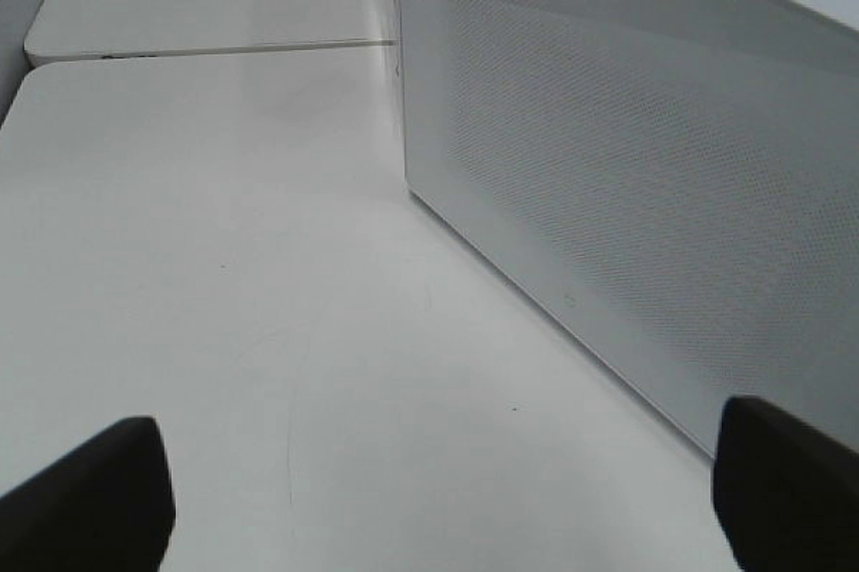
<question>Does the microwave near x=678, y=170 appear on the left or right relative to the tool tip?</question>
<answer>right</answer>
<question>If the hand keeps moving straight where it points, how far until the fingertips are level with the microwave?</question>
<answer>222 mm</answer>
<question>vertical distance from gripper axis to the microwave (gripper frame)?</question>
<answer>18 mm up</answer>
